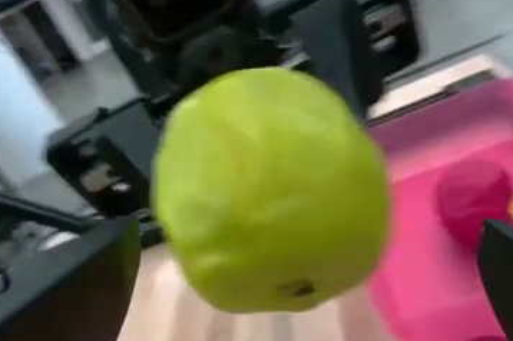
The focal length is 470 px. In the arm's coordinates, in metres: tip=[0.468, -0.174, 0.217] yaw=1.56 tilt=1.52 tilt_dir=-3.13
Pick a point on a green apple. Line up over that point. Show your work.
Green apple: at (270, 199)
Going straight down, the gripper lands at: (310, 236)
Offset right in the picture ≈ -0.006 m
Offset up in the picture ≈ 0.004 m
Picture right, in the arm's axes = (cos(yaw), sin(yaw)) = (cos(1.56), sin(1.56)) = (0.011, 1.000)
Picture up, in the arm's axes = (-sin(yaw), cos(yaw)) = (-1.000, 0.011)
Move = offset right * picture right + offset up * picture up = -0.006 * (0.011, 1.000) + 0.004 * (-1.000, 0.011) = (-0.004, -0.006) m
Goal = tip + move = (0.468, -0.174) + (-0.004, -0.006) = (0.464, -0.180) m
Distance to move = sqrt((-0.004)^2 + (-0.006)^2) = 0.007 m
Lined up to begin with (within 0.02 m)? 0.007 < 0.02, so yes
